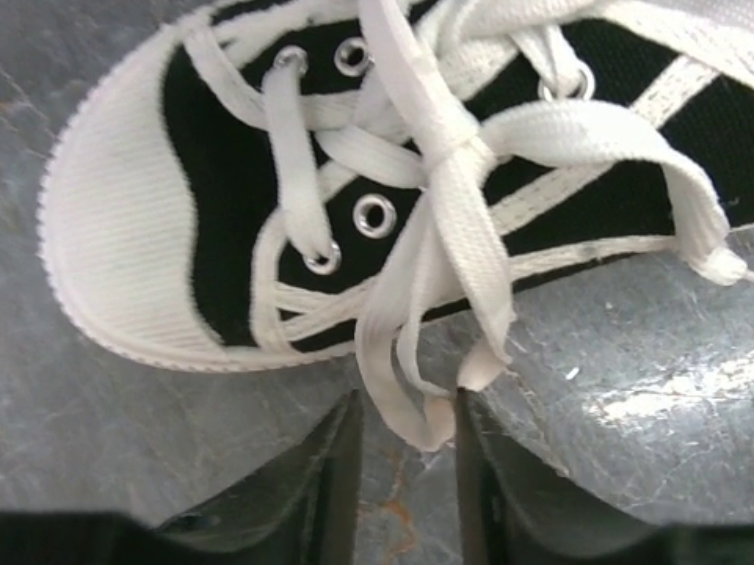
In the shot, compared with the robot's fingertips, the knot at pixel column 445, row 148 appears higher.
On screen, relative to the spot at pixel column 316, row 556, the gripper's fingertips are higher.
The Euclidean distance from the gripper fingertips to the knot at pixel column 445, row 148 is 7 centimetres.
